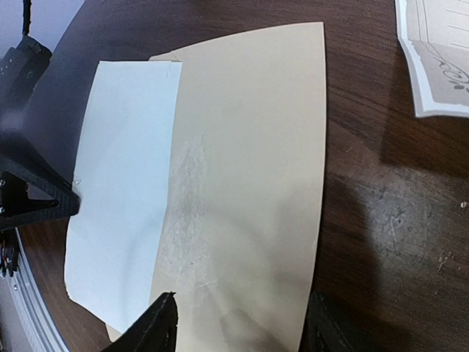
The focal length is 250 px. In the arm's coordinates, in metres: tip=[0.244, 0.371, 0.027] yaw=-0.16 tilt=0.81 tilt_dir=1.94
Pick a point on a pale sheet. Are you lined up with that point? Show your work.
Pale sheet: pixel (237, 254)
Going straight down, the gripper lands at: (257, 299)
Offset right in the picture ~ -0.010 m
Offset up in the picture ~ 0.022 m
Picture right, in the arm's axes = (cos(yaw), sin(yaw)) = (cos(-0.16), sin(-0.16)) = (0.987, -0.159)
Picture up, in the arm's axes = (-sin(yaw), cos(yaw)) = (0.159, 0.987)
Move = offset right * picture right + offset up * picture up = -0.010 * (0.987, -0.159) + 0.022 * (0.159, 0.987) = (-0.006, 0.023) m
Target = tip + move = (0.244, 0.371) + (-0.006, 0.023) = (0.238, 0.394) m
Length of the move = sqrt((-0.006)**2 + 0.023**2) = 0.024 m
Lined up (within 0.02 m)? 0.024 >= 0.02, so no
